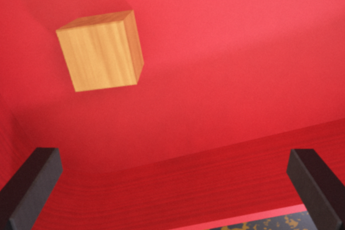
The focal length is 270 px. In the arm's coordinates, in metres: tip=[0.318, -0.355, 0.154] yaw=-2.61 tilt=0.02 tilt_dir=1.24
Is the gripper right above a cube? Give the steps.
Cube: pixel (102, 51)
Spot straight below the gripper: (175, 79)
Error right in the image ≈ -0.037 m
Error up in the image ≈ 0.030 m
Image right, in the arm's axes = (cos(yaw), sin(yaw)) = (cos(-2.61), sin(-2.61)) = (-0.862, -0.507)
Image up, in the arm's axes = (-sin(yaw), cos(yaw)) = (0.507, -0.862)
Move = error right × image right + error up × image up = -0.037 × (-0.862, -0.507) + 0.030 × (0.507, -0.862) = (0.047, -0.007) m
Goal = tip + move = (0.318, -0.355) + (0.047, -0.007) = (0.365, -0.362) m
Length of the move = √(0.047² + (-0.007)²) = 0.048 m
Lined up (within 0.02 m)? 0.048 ≥ 0.02, so no
